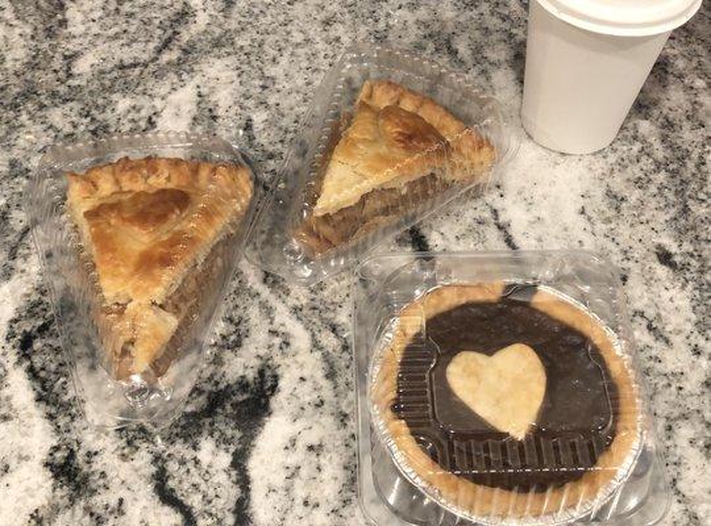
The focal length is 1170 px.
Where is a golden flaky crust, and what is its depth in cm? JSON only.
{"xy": [485, 493], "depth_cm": 59.2}
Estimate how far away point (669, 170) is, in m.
0.761
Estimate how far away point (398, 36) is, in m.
0.834
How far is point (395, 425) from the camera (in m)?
0.612
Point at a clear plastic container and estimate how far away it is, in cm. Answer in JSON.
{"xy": [184, 299], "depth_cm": 67.6}
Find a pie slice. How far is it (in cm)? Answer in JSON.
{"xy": [154, 247], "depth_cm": 67.1}
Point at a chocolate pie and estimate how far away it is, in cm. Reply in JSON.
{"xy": [506, 401], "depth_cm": 60.7}
